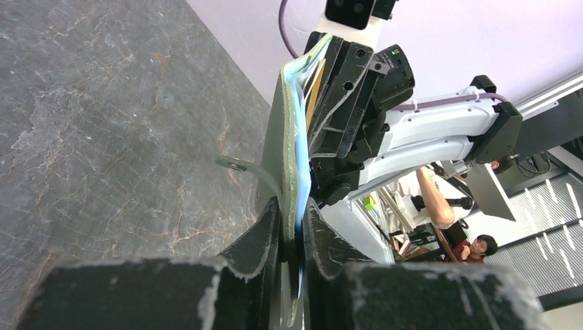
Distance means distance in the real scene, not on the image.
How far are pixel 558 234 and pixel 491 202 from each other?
4249 mm

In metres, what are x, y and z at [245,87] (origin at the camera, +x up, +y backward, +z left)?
(0.175, -0.663, 0.115)

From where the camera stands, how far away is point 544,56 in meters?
0.662

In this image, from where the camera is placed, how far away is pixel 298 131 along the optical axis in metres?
0.122

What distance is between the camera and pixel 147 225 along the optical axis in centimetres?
28.8

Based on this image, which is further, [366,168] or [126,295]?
[366,168]

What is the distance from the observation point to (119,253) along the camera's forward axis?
252 millimetres

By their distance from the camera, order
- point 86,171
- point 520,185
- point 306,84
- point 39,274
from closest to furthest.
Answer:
point 306,84, point 39,274, point 86,171, point 520,185

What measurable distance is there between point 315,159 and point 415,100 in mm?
176

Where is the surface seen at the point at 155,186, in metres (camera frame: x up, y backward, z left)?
(-0.022, -0.318, 0.152)

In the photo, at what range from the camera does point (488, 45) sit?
65.7cm

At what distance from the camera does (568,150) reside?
4288mm

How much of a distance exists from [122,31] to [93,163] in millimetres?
227

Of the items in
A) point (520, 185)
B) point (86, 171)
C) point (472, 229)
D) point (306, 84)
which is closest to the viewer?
point (306, 84)

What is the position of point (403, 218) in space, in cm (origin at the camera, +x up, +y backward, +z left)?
(-25.6, -144.9, -52.6)

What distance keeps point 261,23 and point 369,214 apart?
0.673m

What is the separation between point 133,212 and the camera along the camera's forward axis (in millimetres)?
283

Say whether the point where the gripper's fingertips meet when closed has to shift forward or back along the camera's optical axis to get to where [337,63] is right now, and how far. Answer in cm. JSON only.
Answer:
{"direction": "forward", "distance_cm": 10.8}

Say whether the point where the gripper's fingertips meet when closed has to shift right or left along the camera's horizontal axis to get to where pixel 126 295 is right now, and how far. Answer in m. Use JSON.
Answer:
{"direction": "left", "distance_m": 0.017}

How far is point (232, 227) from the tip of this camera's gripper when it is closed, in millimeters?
264

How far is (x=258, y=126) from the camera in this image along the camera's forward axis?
620 mm

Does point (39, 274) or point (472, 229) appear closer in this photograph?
point (39, 274)

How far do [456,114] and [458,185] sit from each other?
94.0 cm

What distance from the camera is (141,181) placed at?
0.308 m

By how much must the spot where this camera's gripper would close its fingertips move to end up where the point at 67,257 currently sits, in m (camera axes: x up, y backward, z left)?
(-0.050, -0.069, 0.169)

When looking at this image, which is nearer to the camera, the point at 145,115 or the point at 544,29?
the point at 145,115

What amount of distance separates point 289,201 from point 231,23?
0.674m
